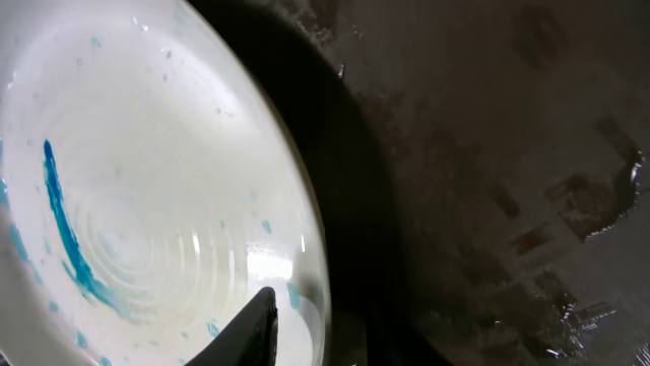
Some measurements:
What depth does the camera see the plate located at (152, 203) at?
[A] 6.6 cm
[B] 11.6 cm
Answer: [B]
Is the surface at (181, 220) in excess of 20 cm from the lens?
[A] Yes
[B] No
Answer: [B]
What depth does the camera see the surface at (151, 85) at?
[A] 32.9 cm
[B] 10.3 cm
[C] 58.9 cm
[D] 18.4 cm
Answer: [B]
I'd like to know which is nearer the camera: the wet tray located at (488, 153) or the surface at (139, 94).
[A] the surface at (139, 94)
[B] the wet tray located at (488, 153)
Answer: [B]
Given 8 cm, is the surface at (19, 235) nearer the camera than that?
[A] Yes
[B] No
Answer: [B]
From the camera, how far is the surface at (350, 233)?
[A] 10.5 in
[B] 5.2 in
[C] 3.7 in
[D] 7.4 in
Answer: [C]
